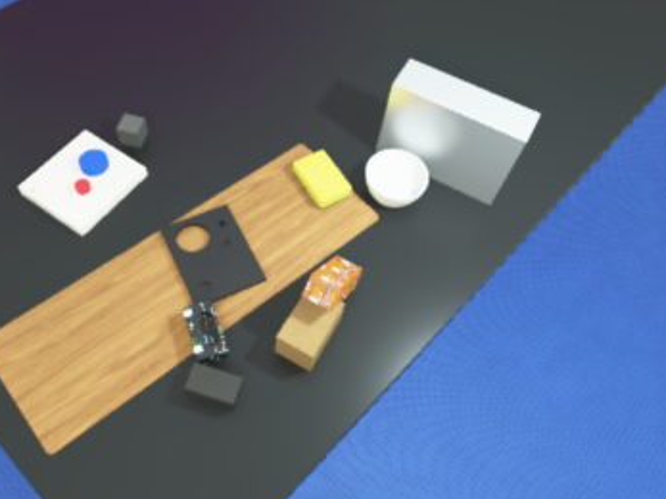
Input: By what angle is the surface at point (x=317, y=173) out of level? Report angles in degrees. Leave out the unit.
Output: 1
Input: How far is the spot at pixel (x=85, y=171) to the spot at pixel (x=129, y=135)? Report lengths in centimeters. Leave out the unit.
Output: 10.6
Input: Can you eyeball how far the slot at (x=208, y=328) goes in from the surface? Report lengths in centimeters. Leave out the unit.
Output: 1.6
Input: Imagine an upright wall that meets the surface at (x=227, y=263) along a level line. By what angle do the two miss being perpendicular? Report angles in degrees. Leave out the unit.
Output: 0
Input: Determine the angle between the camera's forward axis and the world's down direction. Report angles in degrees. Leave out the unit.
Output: 31
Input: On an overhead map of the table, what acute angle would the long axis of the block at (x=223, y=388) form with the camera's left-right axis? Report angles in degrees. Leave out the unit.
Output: 15
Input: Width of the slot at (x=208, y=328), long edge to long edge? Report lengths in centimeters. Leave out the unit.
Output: 2.2
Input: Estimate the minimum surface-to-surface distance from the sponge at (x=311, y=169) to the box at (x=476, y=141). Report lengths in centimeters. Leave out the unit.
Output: 10.0
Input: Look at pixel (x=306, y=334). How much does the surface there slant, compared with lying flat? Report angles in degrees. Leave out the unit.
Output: 0
